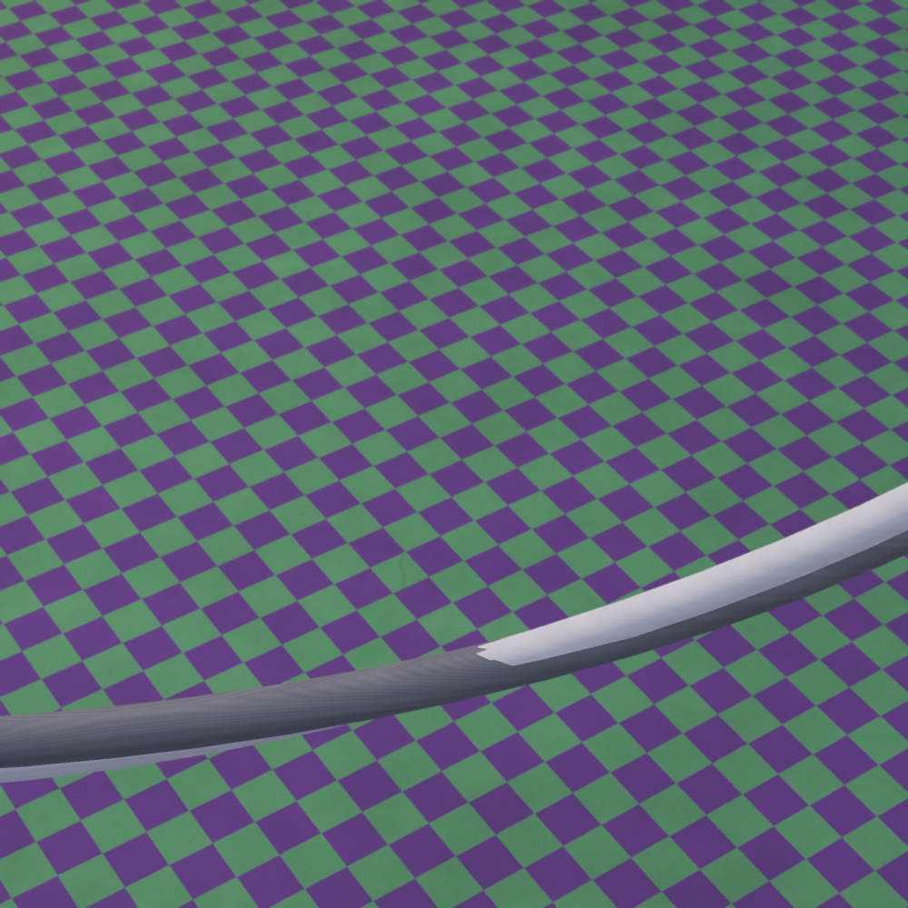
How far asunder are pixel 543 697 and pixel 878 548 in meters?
0.33

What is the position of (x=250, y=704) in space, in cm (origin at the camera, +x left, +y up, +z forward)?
(4.9, -6.0, 47.0)

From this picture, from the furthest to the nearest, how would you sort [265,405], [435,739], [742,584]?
1. [265,405]
2. [435,739]
3. [742,584]

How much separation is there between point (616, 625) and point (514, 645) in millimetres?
25

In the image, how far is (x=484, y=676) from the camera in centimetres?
47.3

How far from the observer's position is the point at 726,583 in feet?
1.54

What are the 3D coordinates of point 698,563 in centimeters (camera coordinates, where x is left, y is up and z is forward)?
(-10.5, -4.7, 83.5)

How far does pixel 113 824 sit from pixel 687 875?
213mm

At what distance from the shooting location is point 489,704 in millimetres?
772

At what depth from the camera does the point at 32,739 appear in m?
0.46

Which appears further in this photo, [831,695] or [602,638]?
[831,695]

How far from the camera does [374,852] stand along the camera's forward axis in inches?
28.25

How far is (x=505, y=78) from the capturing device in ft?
3.70

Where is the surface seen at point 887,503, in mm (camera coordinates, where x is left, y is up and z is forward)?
(-103, -12, 463)

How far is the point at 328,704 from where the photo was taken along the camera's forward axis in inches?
18.53

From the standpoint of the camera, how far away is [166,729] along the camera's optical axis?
466 millimetres

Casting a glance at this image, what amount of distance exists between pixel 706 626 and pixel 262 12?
791 millimetres

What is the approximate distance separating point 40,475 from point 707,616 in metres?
0.47

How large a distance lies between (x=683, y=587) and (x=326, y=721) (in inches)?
3.63

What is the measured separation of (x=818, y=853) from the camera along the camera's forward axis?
722 mm

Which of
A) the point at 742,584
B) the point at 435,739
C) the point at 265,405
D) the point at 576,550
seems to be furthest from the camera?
the point at 265,405

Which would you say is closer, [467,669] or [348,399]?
[467,669]

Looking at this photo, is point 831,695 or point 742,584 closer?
point 742,584
